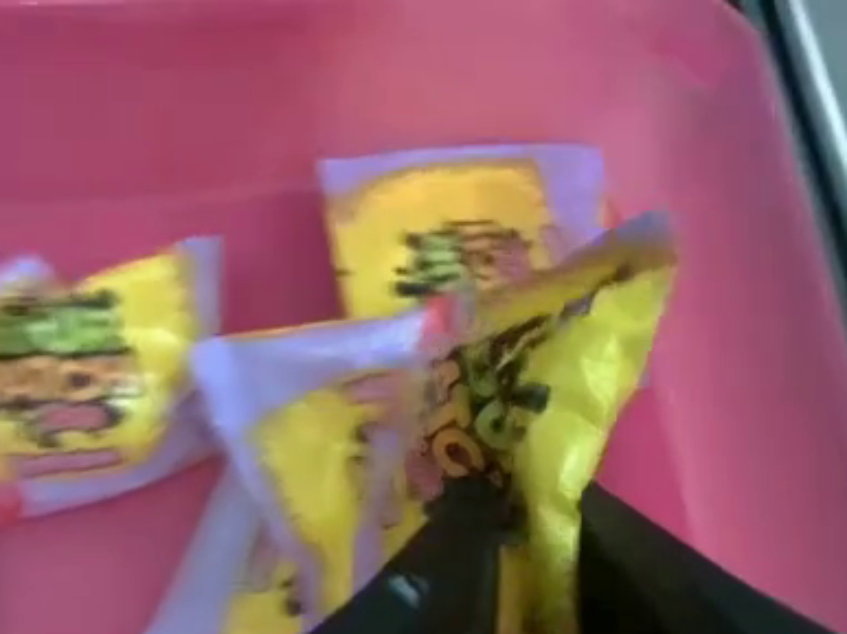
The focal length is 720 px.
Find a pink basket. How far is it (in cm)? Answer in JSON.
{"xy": [69, 132], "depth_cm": 19.6}
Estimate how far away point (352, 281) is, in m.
0.187
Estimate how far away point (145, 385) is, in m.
0.158
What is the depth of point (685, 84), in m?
0.179
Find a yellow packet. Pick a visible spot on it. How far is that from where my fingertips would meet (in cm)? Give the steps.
Where the fingertips would meet: pixel (542, 510), depth ≈ 10.9 cm
Yellow packet: pixel (448, 218), depth ≈ 19.8 cm
Forward = object depth − fingertip depth = 19.8 − 10.9 = 8.9 cm
Right of the fingertips ≈ -1.7 cm
Down from the fingertips ≈ -6.6 cm
Total distance = √(forward² + right² + down²) = √(8.9² + (-1.7)² + (-6.6)²) = 11.2 cm
